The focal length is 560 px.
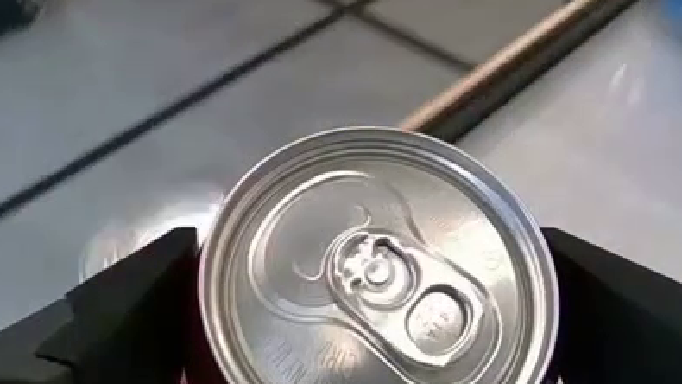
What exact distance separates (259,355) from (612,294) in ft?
0.17

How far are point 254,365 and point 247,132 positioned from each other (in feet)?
5.70

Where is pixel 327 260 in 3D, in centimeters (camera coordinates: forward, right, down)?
(9.0, -0.2, 1.1)

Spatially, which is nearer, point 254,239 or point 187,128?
point 254,239

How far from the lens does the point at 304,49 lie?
2.07 m

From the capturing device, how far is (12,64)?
7.302ft

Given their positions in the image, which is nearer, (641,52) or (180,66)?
(641,52)

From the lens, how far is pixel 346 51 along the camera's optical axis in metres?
2.03

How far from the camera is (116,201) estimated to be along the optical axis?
1627 millimetres

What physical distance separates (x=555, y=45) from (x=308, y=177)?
383 millimetres

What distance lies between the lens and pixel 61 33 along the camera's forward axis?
2.35 metres

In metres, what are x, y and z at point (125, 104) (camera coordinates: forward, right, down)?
(1.954, -0.771, -0.312)

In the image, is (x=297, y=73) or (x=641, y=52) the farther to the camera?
(x=297, y=73)

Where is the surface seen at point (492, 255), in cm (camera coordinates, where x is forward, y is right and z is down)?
(9.2, 2.4, 1.0)

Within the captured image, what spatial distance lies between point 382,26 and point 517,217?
2.10 meters

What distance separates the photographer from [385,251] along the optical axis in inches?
3.62

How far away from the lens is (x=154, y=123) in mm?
1856

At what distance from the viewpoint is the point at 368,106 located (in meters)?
1.81

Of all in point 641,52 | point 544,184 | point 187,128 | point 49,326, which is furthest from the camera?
point 187,128

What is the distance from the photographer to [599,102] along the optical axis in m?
0.39

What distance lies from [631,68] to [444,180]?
38.2cm

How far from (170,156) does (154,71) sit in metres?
0.51

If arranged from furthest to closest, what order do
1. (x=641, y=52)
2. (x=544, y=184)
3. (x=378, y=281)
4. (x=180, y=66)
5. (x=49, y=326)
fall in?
(x=180, y=66), (x=641, y=52), (x=544, y=184), (x=378, y=281), (x=49, y=326)
